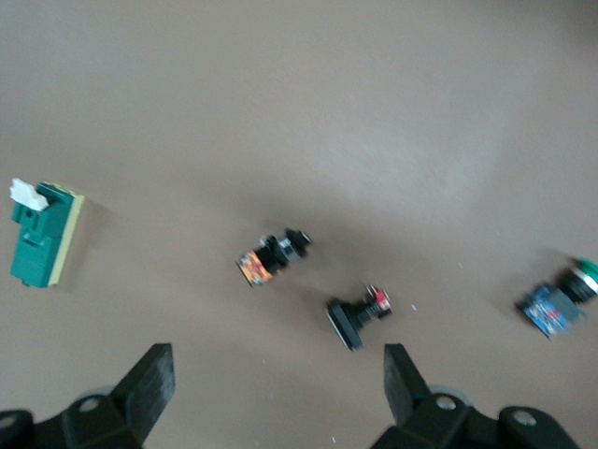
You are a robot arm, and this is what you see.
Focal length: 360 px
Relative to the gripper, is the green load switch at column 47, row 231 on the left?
Yes
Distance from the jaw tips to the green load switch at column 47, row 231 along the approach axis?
24.8 centimetres along the approach axis.
